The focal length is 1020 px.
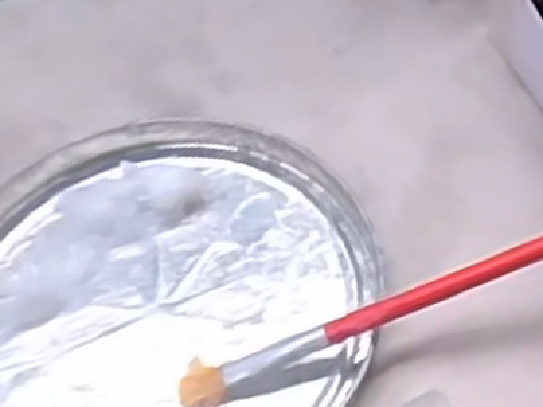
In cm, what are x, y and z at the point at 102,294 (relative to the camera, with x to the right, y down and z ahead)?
(-4.9, 2.7, 31.1)

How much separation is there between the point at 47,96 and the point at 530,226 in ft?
0.56

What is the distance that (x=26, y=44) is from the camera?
14.78 inches

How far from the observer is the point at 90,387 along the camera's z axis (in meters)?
0.29

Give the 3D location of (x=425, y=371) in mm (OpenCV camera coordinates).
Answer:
(43, 47, 281)

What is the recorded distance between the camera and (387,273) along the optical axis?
300 millimetres

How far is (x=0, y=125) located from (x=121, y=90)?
41mm

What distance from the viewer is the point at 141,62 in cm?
36.2

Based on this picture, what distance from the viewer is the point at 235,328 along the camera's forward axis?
298mm

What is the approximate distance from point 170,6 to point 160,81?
0.03 meters

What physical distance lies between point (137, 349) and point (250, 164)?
71 mm

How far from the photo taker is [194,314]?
0.991 ft

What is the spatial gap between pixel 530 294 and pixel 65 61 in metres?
0.18

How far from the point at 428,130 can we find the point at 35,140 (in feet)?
0.42

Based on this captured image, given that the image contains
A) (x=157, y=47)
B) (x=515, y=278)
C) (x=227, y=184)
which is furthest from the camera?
(x=157, y=47)

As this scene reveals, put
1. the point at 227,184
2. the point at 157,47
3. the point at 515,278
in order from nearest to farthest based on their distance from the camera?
the point at 515,278 → the point at 227,184 → the point at 157,47

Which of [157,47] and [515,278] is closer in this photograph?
[515,278]

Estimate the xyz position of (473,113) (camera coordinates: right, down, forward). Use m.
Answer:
(0.067, -0.030, 0.333)

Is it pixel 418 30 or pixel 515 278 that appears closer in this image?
pixel 515 278

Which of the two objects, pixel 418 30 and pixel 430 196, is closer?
pixel 430 196

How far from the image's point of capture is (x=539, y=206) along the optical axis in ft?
0.99

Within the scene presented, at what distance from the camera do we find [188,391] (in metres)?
0.28

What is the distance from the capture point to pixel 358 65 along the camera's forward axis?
353 millimetres
